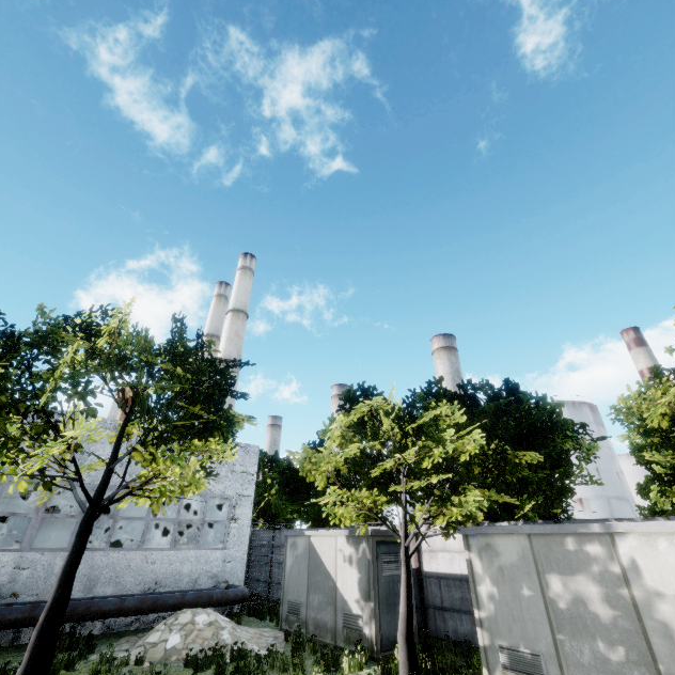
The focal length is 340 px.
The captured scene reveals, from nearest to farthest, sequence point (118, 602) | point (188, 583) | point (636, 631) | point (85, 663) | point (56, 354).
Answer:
point (636, 631)
point (56, 354)
point (85, 663)
point (118, 602)
point (188, 583)

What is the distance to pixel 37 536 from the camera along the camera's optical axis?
66.6ft

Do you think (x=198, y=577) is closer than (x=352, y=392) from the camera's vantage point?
No

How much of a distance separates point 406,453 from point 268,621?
12.5 m

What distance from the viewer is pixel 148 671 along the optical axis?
8.62 m

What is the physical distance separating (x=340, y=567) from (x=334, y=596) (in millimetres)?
920

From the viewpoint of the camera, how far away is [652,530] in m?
6.78

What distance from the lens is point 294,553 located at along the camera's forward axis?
1465 centimetres

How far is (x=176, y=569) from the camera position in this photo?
15536 mm

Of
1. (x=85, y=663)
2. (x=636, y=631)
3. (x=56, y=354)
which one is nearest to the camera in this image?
(x=636, y=631)

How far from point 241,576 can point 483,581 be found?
43.5 ft

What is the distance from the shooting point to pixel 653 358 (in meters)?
61.8

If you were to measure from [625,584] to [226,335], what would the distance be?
33.7 metres

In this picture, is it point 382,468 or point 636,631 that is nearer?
point 636,631

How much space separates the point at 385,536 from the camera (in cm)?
1232

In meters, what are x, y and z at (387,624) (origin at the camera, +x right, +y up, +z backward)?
(1.60, -9.30, -11.05)

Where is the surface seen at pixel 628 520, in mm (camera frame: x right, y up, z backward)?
(8369, -5300, -9843)

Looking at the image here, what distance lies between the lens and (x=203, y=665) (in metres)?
9.48

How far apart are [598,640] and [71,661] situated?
13.1 m

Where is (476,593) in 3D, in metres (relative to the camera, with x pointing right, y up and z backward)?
(3.59, -6.63, -8.83)

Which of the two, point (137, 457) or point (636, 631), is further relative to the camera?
point (137, 457)

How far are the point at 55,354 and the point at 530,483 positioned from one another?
17.1 metres

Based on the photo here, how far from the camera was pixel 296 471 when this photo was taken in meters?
23.7
